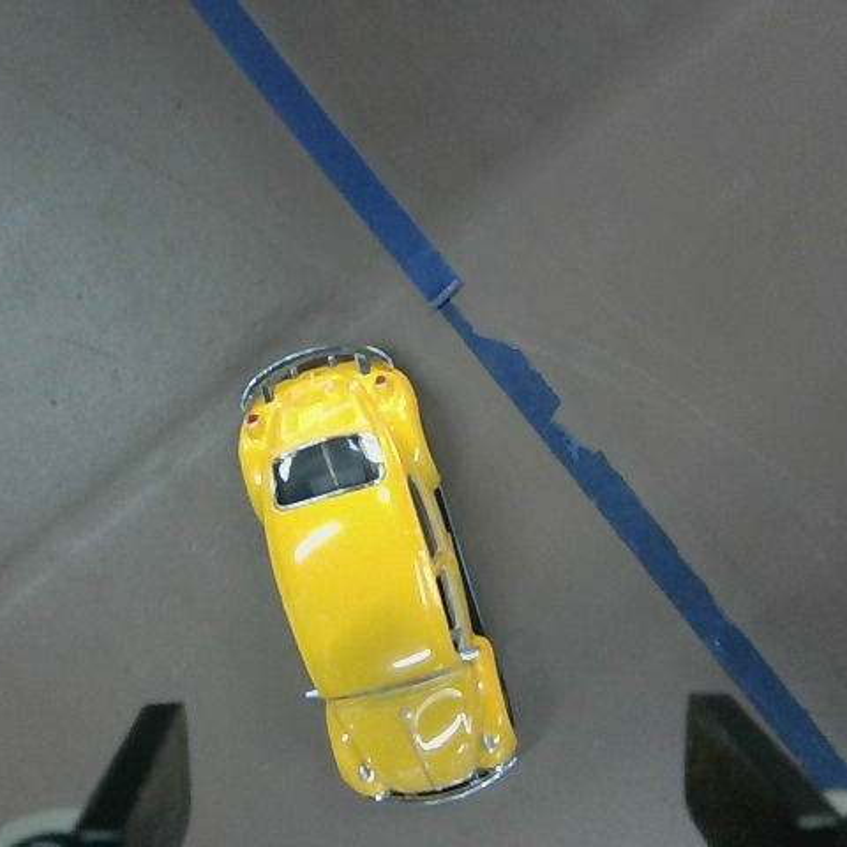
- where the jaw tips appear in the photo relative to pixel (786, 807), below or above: Above
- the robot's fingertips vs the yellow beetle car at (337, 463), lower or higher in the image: Lower
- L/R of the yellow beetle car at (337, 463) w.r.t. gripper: Left
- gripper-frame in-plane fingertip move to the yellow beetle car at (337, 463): 2.0 cm to the left, then 4.4 cm up
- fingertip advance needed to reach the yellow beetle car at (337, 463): 3.8 cm
